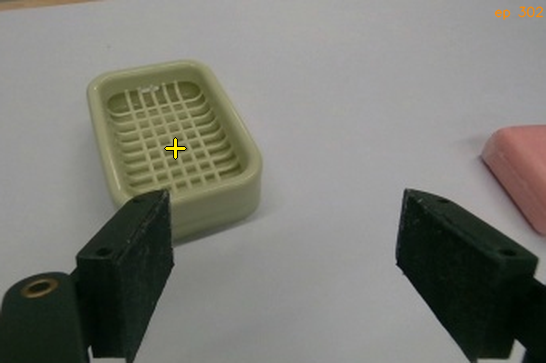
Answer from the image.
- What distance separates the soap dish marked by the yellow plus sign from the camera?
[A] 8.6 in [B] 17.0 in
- A
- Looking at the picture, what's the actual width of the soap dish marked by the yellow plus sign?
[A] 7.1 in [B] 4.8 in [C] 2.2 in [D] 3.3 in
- D
